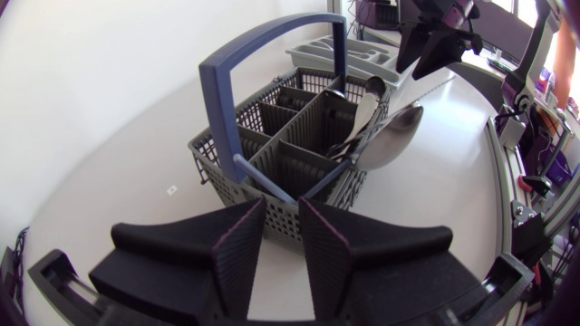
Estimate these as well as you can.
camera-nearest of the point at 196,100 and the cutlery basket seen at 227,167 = The cutlery basket seen at 227,167.
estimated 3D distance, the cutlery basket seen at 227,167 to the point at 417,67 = 252 millimeters.
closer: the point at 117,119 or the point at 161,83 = The point at 117,119.
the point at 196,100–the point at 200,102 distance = 31 millimeters.
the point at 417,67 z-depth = 207 millimeters.
